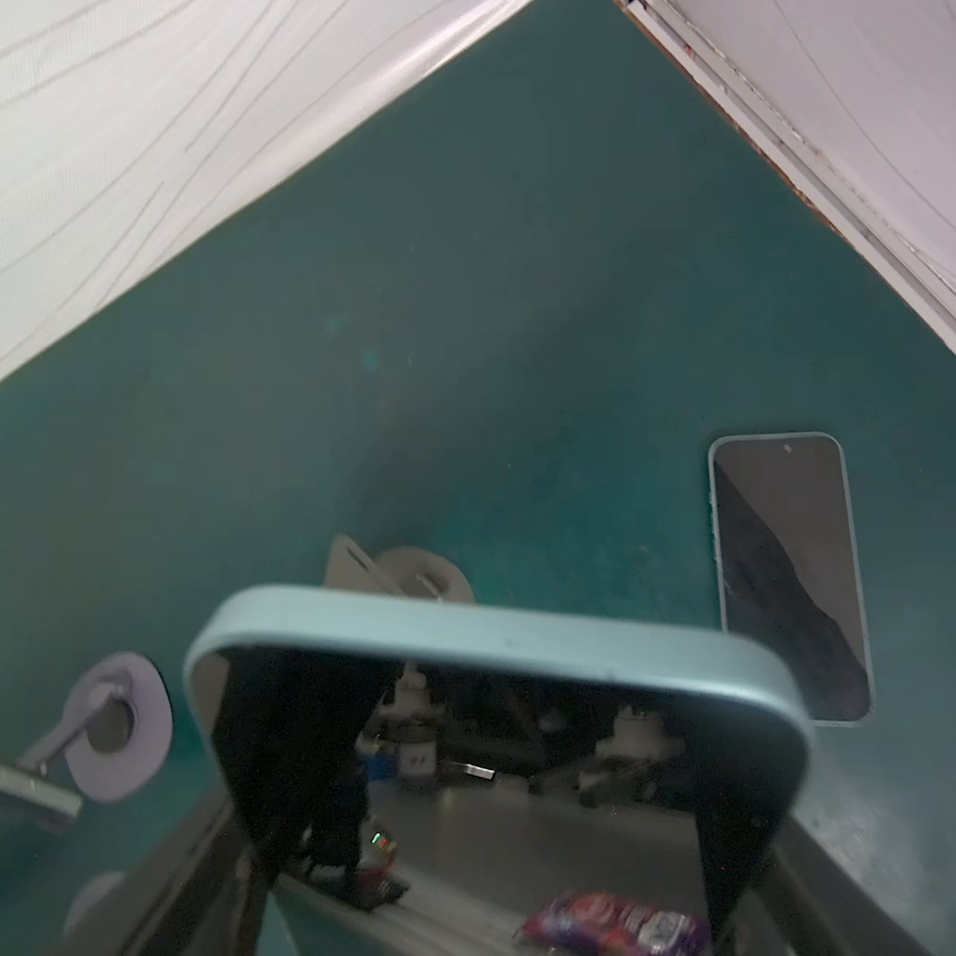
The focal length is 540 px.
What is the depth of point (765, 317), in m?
0.347
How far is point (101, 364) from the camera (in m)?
0.450
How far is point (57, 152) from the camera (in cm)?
37.4
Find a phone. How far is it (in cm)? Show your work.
Position in the image: (784, 540)
Edges: (719, 587), (858, 572)
Span in pixels = sqrt((858 - 719)^2 + (587 - 572)^2) = 140 px
Actual span ≈ 7.5 cm
Depth = focal length * actual span / span in pixels = 540 * 7.5 / 140 = 28.9 cm
